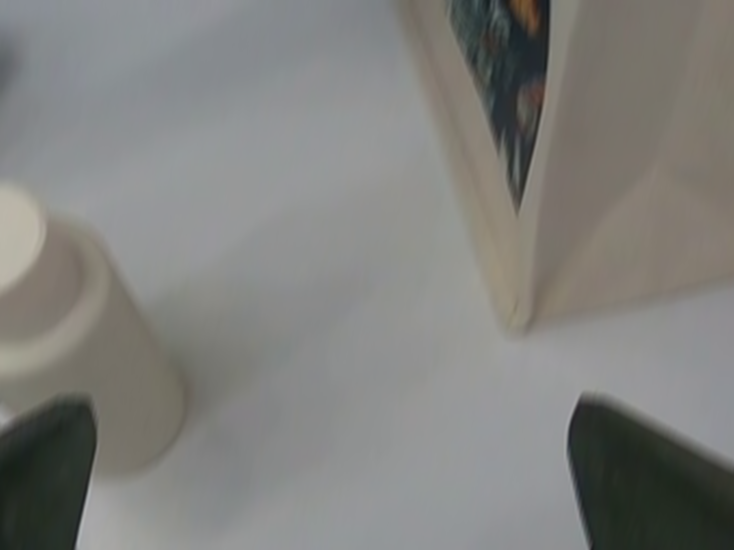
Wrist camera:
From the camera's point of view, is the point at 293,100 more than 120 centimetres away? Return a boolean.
False
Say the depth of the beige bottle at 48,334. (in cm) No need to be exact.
About 29 centimetres
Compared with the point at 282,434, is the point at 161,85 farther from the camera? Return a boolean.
True
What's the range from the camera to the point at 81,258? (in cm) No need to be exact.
About 30 centimetres
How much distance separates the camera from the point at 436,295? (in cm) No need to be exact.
About 44 centimetres
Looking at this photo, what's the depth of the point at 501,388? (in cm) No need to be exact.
About 41 centimetres
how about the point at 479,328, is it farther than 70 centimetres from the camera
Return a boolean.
False
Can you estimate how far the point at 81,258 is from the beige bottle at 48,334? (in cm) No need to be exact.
About 3 centimetres
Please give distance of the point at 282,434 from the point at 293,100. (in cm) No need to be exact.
About 21 centimetres
